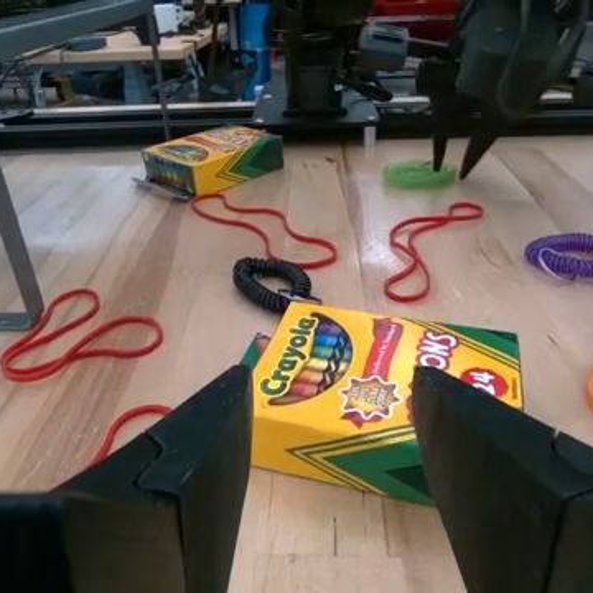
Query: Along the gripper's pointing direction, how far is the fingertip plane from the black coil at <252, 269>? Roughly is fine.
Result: 20 cm.
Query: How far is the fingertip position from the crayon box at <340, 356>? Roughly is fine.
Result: 10 cm.
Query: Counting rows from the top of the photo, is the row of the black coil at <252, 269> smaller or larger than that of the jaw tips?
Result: Smaller.
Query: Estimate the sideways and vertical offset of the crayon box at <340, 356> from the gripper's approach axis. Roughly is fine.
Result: Right by 1 cm, then down by 4 cm.
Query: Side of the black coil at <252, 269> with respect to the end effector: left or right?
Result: Left.
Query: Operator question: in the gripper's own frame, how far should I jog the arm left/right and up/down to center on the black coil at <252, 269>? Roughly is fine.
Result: Left by 3 cm, then down by 3 cm.
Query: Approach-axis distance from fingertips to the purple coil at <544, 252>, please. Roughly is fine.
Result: 21 cm.
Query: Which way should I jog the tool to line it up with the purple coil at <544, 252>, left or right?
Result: Right.
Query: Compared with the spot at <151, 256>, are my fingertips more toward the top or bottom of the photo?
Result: Bottom.
